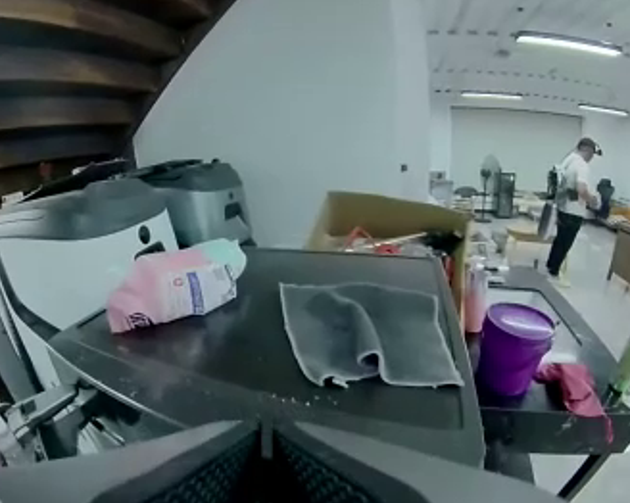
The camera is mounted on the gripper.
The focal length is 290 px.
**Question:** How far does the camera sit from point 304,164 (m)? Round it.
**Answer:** 1.50 metres

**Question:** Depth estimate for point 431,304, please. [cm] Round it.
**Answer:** 40 centimetres

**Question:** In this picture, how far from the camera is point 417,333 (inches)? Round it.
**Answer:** 14 inches

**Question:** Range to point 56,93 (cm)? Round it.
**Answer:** 103 centimetres

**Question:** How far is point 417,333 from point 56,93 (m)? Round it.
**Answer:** 1.80 metres

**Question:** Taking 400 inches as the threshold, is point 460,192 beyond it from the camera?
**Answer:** no

